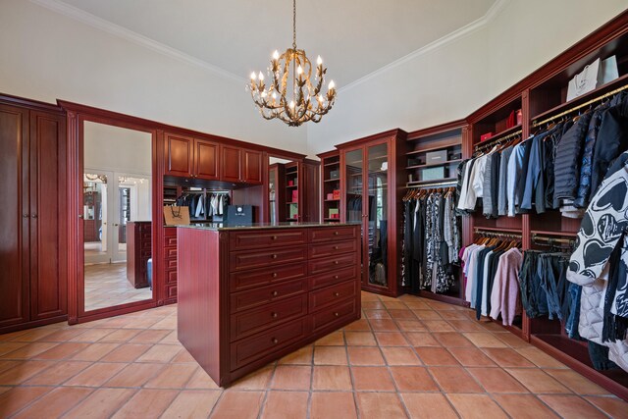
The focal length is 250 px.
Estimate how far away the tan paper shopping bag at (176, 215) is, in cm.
326.0
